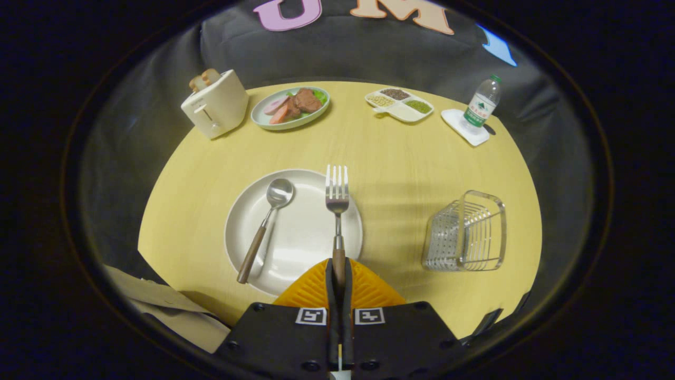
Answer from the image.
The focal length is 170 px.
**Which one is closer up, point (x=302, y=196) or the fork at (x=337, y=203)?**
That's the fork at (x=337, y=203).

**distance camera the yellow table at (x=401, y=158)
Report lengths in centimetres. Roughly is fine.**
Approximately 32 centimetres.

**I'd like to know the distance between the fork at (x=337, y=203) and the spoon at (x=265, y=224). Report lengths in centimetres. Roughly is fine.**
Looks like 15 centimetres.

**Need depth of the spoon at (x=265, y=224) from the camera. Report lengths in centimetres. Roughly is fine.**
It's about 26 centimetres away.

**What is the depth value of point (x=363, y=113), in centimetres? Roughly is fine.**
About 38 centimetres.

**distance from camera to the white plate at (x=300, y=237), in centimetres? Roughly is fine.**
About 26 centimetres from the camera.

